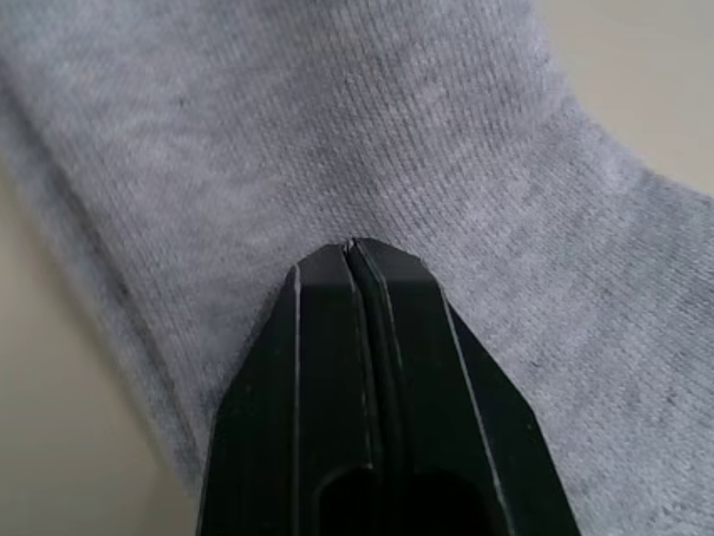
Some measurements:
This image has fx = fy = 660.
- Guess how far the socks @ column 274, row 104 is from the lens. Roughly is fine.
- 9 cm
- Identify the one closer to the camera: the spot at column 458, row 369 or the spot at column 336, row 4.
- the spot at column 458, row 369
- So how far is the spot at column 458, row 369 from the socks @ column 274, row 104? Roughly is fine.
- 5 cm
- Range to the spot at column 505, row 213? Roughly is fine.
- 10 cm
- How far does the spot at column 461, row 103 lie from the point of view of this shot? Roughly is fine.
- 9 cm
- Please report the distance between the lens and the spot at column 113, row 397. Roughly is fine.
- 9 cm
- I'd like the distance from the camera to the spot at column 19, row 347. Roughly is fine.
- 9 cm
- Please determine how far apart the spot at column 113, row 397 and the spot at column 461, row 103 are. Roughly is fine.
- 6 cm
